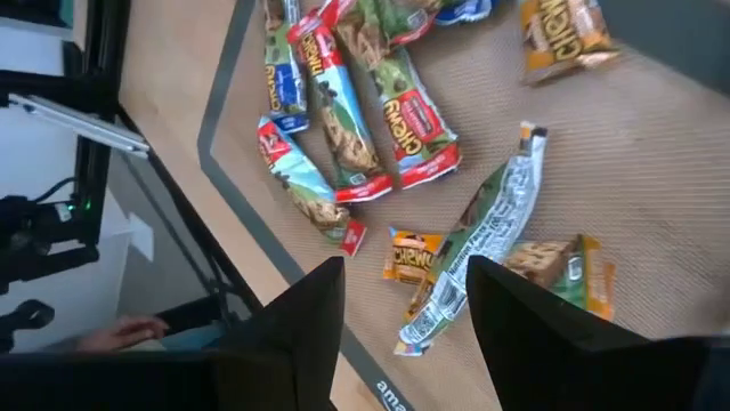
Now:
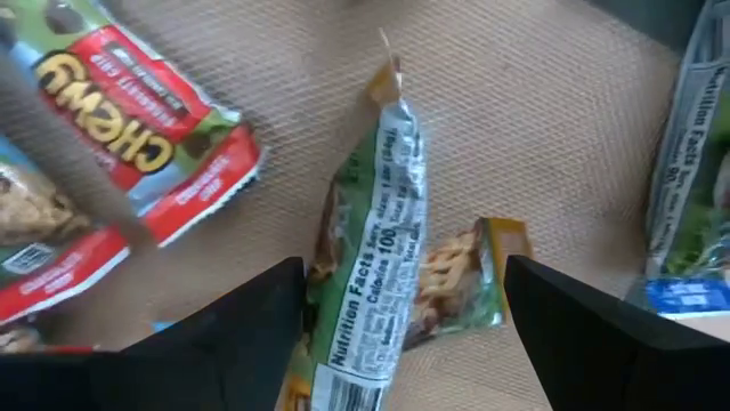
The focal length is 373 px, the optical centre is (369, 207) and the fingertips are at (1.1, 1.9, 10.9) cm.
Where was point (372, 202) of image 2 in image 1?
[495, 201]
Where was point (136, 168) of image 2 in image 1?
[405, 151]
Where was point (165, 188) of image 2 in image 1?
[413, 164]
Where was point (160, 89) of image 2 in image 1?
[424, 119]
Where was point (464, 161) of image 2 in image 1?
[587, 196]
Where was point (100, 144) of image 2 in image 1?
[395, 138]
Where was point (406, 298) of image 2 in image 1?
[495, 256]
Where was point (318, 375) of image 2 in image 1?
[441, 276]
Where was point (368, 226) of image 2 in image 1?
[489, 213]
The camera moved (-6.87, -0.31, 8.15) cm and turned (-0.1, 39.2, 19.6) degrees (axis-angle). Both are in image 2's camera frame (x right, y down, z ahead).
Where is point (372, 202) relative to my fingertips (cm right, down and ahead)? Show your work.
In image 1: (495, 201)
Lens distortion: small
With the camera's turn undone = (495, 201) rotated by (0.1, -39.2, -19.6) degrees = (225, 203)
Parallax in x = 225 - 372 = -147 px
Pixels from centre = 225 - 369 = -144 px
Depth = (focal length * move right - pixels from centre * move ahead) / parallax = (373 * (-6.87) - (-144) * 8.15) / (-147) = (-2562.51 - (-1173.6)) / (-147) = -1388.91 / (-147) = 9.4 cm
Right of the camera = (x - centre x) * depth / focal length = (372 - 369) * 9.4 / 373 = 0.1 cm
Down from the camera = (y - centre y) * depth / focal length = (202 - 207) * 9.4 / 373 = -0.1 cm
Offset = (right, down, depth) - fingertips = (0.1, -0.1, 9.4) - (1.1, 1.9, 10.9) = (-1.0, -2.0, -1.5) cm
If I closed now, would that point be between the fingertips? no
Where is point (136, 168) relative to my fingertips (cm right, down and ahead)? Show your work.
In image 1: (405, 151)
Lens distortion: small
With the camera's turn undone = (405, 151) rotated by (0.1, -39.2, -19.6) degrees = (98, 179)
Parallax in x = 98 - 136 = -38 px
Pixels from centre = 98 - 369 = -271 px
Depth = (focal length * move right - pixels from centre * move ahead) / parallax = (373 * (-6.87) - (-271) * 8.15) / (-38) = (-2562.51 - (-2208.65)) / (-38) = -353.86 / (-38) = 9.3 cm
Right of the camera = (x - centre x) * depth / focal length = (136 - 369) * 9.3 / 373 = -5.8 cm
Down from the camera = (y - centre y) * depth / focal length = (168 - 207) * 9.3 / 373 = -1.0 cm
Offset = (right, down, depth) - fingertips = (-5.8, -1.0, 9.3) - (1.1, 1.9, 10.9) = (-6.9, -2.9, -1.6) cm
If I closed now, would that point be between the fingertips? no
